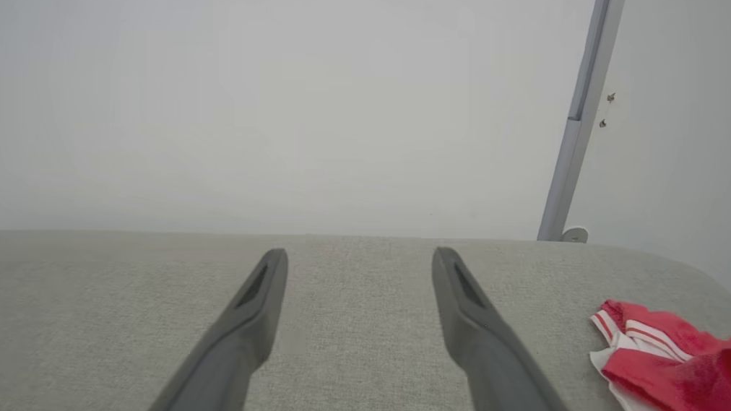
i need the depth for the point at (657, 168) 58.0 cm
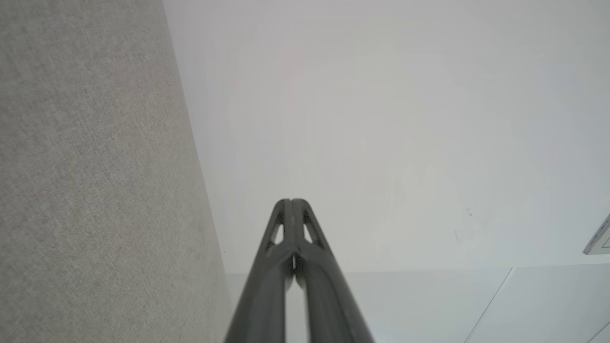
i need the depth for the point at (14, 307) 12.7 cm
